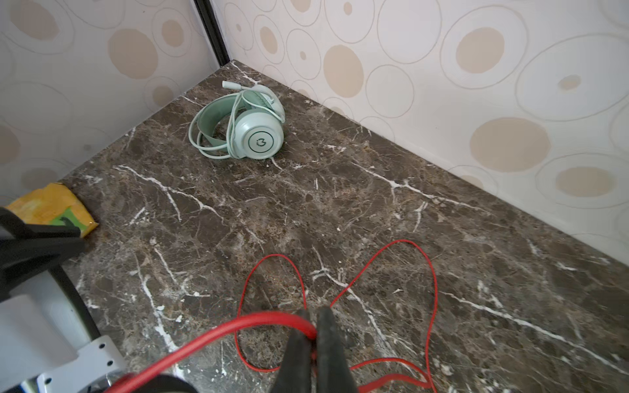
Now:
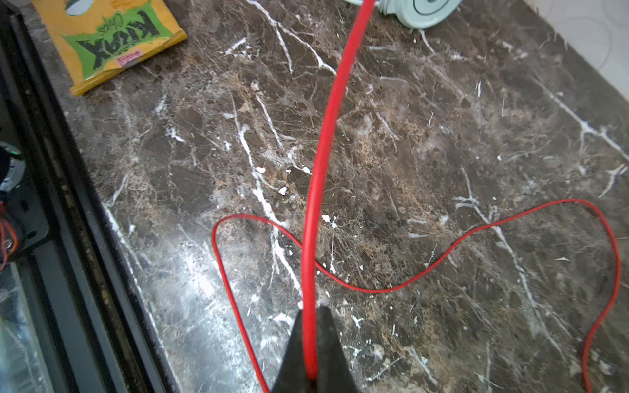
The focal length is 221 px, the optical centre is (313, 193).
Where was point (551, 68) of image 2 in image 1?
[363, 151]
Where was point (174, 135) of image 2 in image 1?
[90, 304]
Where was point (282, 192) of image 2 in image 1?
[179, 320]
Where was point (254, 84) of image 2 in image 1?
[152, 240]
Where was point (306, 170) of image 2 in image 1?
[196, 294]
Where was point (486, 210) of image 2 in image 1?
[336, 273]
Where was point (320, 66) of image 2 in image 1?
[201, 208]
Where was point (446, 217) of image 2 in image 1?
[307, 291]
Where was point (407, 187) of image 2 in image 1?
[274, 278]
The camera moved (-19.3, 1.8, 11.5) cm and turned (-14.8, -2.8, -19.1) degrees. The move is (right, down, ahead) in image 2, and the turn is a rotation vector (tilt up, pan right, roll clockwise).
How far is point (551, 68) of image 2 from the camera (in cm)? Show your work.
In image 1: (363, 151)
Lens distortion: small, but non-square pixels can throw off triangulation
Depth ≈ 34.5 cm
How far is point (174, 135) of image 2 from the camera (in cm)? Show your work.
In image 1: (90, 304)
Lens distortion: small, but non-square pixels can throw off triangulation
Depth ≈ 28.9 cm
